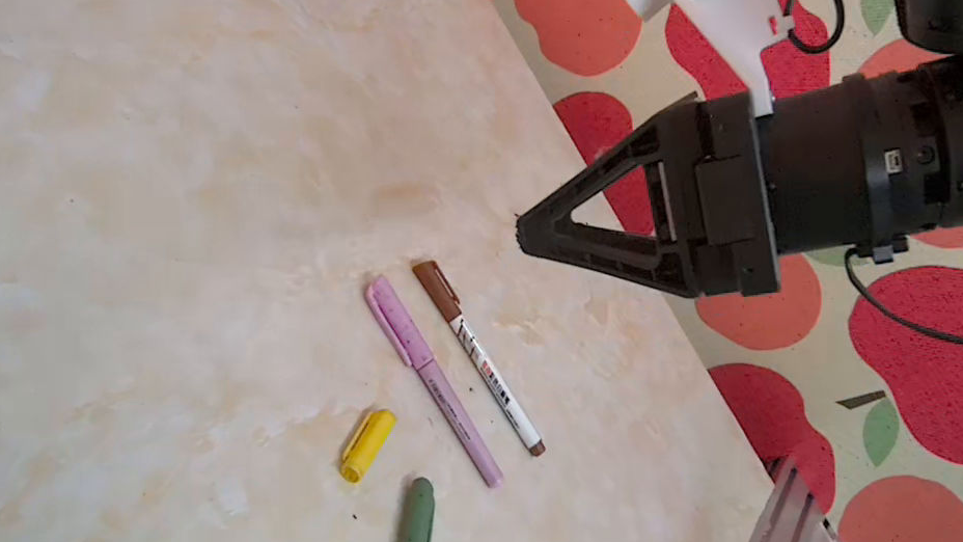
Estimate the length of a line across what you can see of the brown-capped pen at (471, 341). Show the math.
Real span ≈ 14.1 cm
Opposite edges: (421, 262), (542, 452)
Apparent span = √((542 − 421)² + (452 − 262)²) = 225 px
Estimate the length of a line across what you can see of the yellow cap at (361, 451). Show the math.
Real span ≈ 3.9 cm
Opposite edges: (346, 479), (386, 410)
Apparent span = √((386 − 346)² + (479 − 410)²) = 80 px
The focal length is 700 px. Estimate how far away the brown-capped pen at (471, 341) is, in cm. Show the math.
Depth = focal length × real span ÷ apparent span = 700 × 14.1 ÷ 225 = 43.9 cm
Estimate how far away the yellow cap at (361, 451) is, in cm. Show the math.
Depth = focal length × real span ÷ apparent span = 700 × 3.9 ÷ 80 = 34.1 cm
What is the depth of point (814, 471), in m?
0.740
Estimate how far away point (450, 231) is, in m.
0.515
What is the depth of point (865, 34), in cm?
64.8
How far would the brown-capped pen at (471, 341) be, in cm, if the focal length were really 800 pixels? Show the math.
Depth = focal length × real span ÷ apparent span = 800 × 14.1 ÷ 225 = 50.1 cm
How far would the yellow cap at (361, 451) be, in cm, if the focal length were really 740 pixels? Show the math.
Depth = focal length × real span ÷ apparent span = 740 × 3.9 ÷ 80 = 36.1 cm
